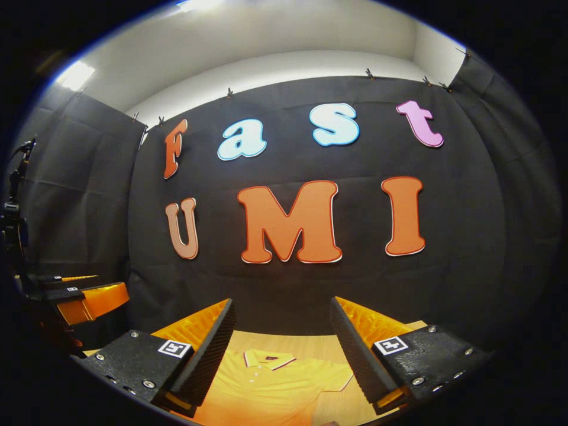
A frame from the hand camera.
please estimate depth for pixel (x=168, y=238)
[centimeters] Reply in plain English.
Along the camera's viewing axis, pixel (x=168, y=238) is 72.7cm out.

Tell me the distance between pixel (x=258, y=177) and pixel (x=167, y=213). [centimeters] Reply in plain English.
The estimated distance from pixel (x=167, y=213) to pixel (x=258, y=177) is 46.1cm.

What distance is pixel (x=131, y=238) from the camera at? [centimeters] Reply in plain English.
Looking through the camera, pixel (x=131, y=238) is about 71.7cm away.

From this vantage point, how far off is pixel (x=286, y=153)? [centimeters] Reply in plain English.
From the viewpoint of this photo, pixel (x=286, y=153) is 68.2cm away.

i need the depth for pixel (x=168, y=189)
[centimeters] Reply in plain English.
The distance from the camera to pixel (x=168, y=189) is 76.0cm.

